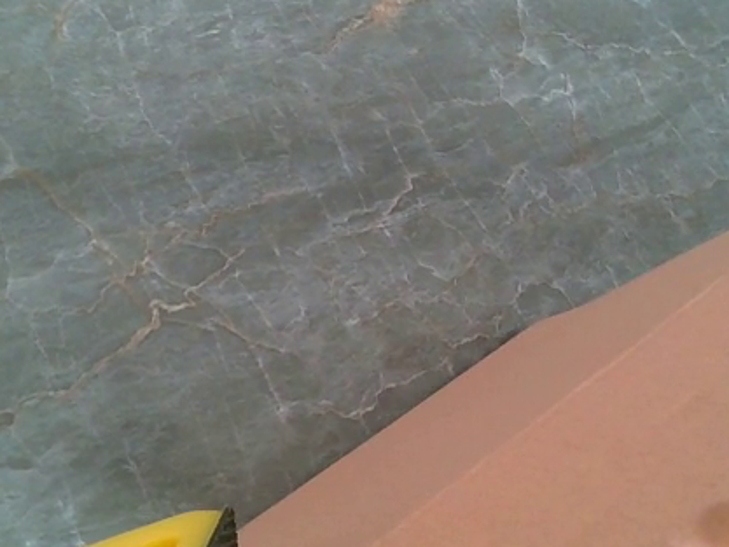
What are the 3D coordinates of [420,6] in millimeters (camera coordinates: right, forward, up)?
(23, 286, 110)

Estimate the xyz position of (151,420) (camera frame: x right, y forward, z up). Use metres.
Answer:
(-0.068, 0.214, -0.047)

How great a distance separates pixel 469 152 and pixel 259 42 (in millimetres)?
91

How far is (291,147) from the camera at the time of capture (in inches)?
9.92

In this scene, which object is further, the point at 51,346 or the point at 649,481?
the point at 51,346

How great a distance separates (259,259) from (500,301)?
9.3cm

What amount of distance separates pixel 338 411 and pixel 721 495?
0.573ft

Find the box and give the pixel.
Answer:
(591, 463)

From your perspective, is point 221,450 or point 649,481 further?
point 221,450

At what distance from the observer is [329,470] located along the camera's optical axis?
22.0 centimetres

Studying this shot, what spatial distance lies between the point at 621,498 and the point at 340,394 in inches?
6.66

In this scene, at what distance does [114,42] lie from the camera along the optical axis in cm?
24.0

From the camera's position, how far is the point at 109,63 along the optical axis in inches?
9.35

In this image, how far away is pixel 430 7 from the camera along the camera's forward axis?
0.29m

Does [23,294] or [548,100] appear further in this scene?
[548,100]

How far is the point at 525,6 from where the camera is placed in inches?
11.93

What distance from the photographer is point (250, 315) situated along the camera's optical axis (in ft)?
0.76

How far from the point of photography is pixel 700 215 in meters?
0.30
